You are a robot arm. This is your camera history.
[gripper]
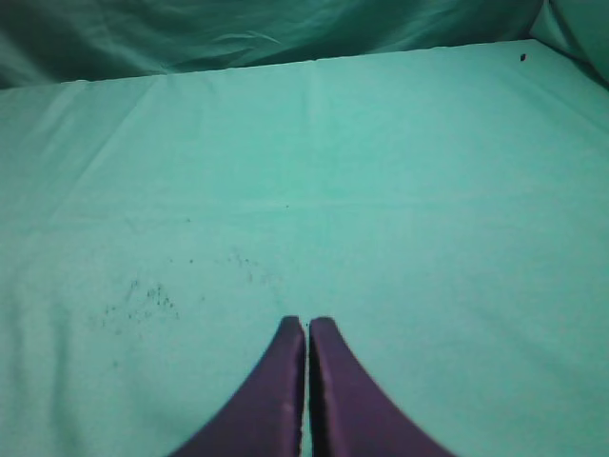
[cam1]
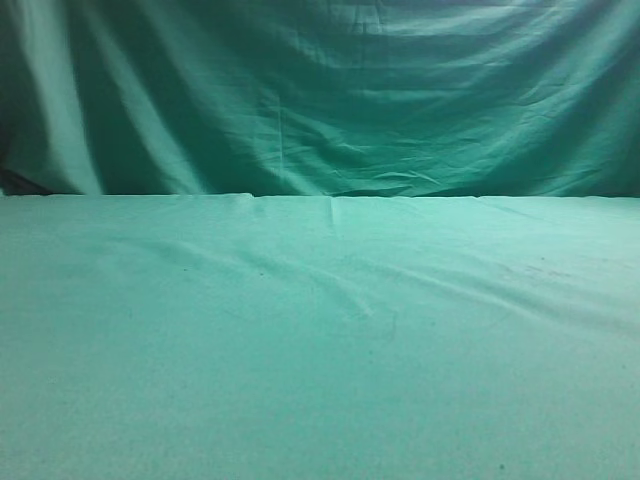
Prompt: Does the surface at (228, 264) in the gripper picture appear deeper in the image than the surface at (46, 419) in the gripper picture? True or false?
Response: true

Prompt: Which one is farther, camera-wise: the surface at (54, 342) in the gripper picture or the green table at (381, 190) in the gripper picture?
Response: the green table at (381, 190) in the gripper picture

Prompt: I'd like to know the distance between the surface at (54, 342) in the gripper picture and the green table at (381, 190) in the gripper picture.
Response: 256 mm

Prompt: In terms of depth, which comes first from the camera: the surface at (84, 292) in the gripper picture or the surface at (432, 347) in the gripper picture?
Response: the surface at (432, 347) in the gripper picture

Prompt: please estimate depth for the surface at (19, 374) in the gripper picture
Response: 285 mm

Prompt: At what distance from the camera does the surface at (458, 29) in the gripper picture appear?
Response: 631 mm

